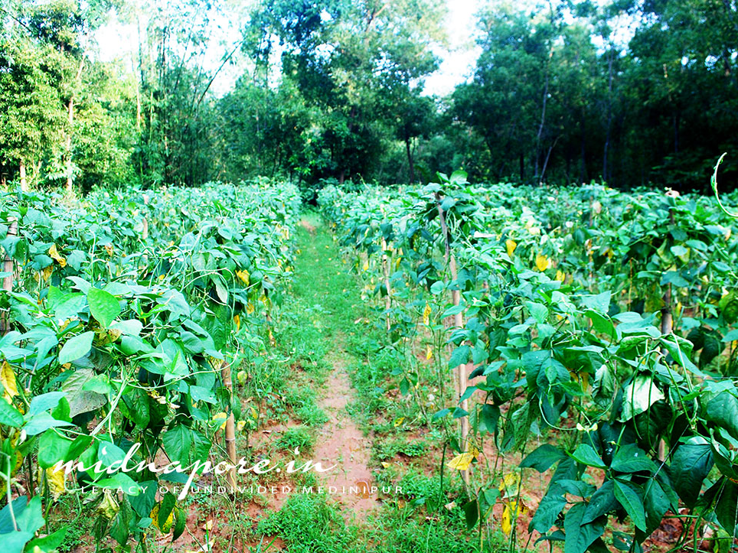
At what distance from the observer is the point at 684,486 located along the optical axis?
2.93 ft

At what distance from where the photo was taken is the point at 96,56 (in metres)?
17.3

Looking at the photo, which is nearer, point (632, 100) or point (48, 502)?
point (48, 502)

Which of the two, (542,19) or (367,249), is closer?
(367,249)

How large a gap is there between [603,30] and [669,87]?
6061mm

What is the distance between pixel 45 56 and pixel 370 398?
56.5ft

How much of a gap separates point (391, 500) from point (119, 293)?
172cm

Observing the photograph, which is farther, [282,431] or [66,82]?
[66,82]

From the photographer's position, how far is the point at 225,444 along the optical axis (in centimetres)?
234

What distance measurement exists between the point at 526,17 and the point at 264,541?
25129mm

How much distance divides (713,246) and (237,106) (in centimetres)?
2415

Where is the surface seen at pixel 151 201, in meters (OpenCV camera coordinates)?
(-2.46, -0.85, 5.46)

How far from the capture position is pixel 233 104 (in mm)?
23795

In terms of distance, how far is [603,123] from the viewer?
21415 millimetres

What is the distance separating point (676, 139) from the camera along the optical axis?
17753 mm

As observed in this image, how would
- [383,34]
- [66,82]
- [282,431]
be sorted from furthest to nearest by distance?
1. [383,34]
2. [66,82]
3. [282,431]

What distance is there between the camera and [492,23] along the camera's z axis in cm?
2306

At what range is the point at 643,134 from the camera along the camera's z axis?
63.7 ft

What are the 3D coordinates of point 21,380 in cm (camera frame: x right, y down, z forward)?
(-72, 22, 101)

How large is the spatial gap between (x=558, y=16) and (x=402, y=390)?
963 inches

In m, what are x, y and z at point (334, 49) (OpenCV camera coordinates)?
(-1.61, -10.56, 22.39)

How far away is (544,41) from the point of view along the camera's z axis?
71.5 ft

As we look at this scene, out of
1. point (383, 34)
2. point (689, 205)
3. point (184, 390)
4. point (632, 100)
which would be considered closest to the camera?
point (184, 390)
